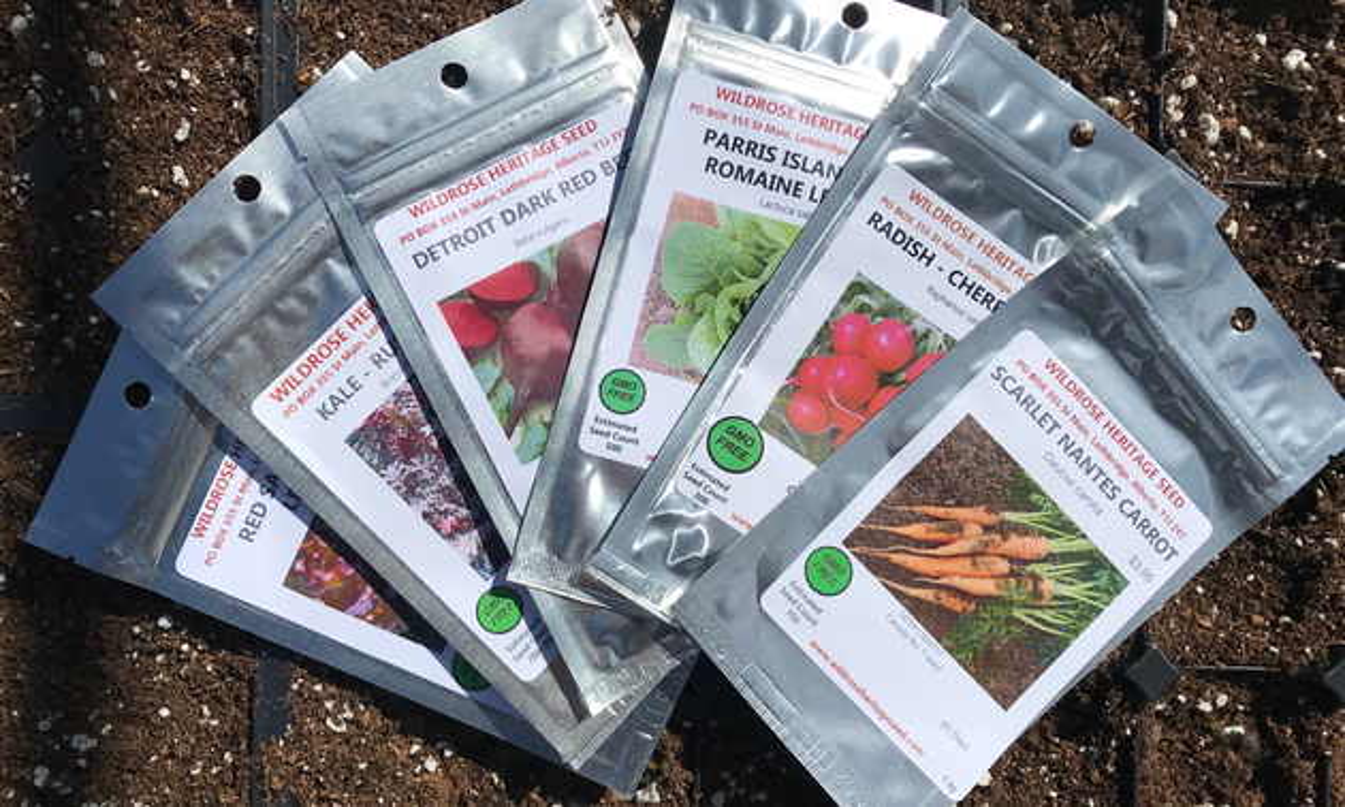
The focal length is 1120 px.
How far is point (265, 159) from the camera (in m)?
0.24
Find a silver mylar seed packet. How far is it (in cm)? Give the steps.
Pixel: (344, 415)
Endpoints: (191, 203), (588, 754)
Size in pixels = √((588 − 191)² + (754 − 203)²) = 679 px
Real size ≈ 14.5 cm
Distance from the camera = focal length × real size ÷ size in pixels = 1120 × 14.5 ÷ 679 = 23.9 cm
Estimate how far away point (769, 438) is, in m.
0.23
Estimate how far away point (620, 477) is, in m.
0.23
